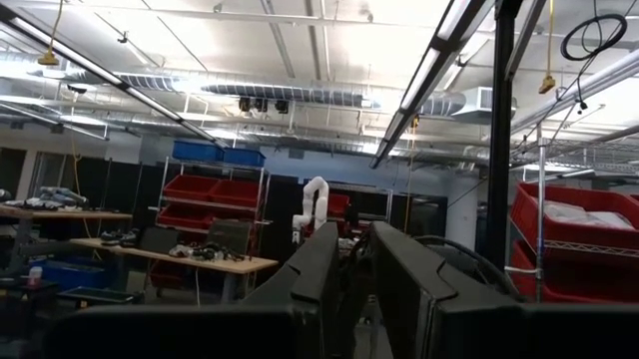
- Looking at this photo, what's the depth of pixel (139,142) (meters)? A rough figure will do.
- 5.0 meters
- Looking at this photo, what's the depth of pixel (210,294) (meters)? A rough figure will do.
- 2.9 meters
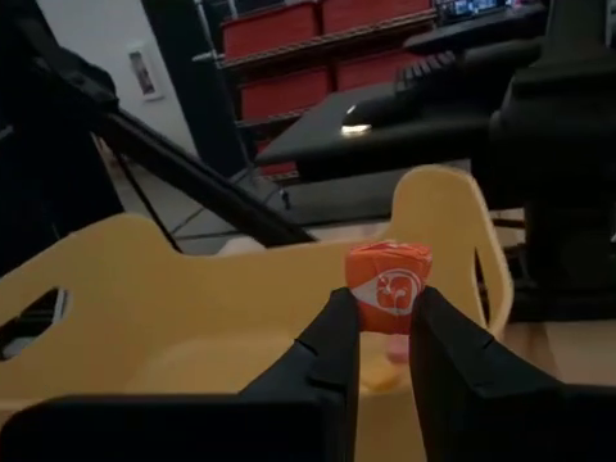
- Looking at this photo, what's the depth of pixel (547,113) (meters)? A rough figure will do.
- 0.2 meters
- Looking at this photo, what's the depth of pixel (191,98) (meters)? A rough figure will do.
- 3.3 meters
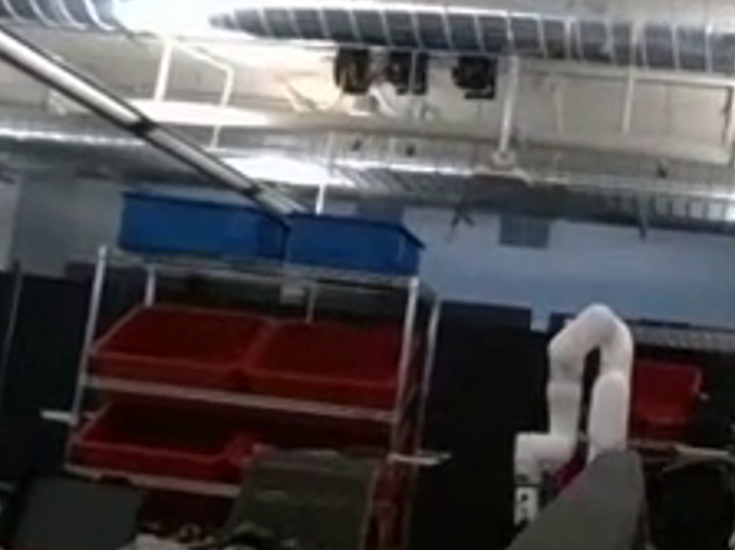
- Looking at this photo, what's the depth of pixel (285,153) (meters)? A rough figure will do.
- 5.2 meters
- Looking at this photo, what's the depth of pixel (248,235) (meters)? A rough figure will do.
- 3.8 meters
